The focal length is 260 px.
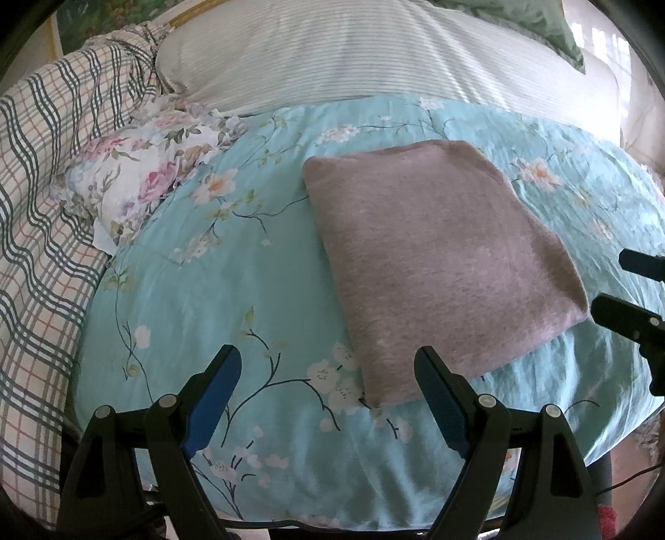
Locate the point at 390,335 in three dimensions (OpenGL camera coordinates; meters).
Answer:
(0.040, -0.036, -0.159)

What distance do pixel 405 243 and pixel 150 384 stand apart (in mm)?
266

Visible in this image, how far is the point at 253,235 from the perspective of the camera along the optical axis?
0.30 metres

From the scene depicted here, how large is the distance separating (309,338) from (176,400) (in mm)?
141

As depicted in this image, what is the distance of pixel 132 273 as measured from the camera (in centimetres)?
30.1

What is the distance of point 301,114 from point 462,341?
21.45 inches

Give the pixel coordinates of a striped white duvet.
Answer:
(353,54)

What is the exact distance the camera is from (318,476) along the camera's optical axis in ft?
0.44

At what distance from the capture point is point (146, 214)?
0.39 meters

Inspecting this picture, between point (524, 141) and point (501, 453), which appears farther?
point (524, 141)

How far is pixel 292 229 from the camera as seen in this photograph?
29.1cm

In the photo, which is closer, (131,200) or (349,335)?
(349,335)

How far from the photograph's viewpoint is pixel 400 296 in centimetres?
17.2

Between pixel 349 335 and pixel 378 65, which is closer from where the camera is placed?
pixel 349 335

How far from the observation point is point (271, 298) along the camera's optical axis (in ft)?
0.77

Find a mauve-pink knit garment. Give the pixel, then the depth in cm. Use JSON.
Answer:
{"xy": [437, 258], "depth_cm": 18.4}

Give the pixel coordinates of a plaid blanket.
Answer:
(37,199)

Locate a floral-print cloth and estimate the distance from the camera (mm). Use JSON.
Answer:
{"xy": [137, 182], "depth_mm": 358}

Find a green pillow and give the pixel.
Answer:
(536, 20)

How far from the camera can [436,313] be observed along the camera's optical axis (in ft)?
0.53

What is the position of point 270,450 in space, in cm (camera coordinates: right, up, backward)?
(-4.0, -12.1, -15.1)

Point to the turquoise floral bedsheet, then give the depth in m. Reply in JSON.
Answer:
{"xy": [216, 299], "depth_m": 0.244}

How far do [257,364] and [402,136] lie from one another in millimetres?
416
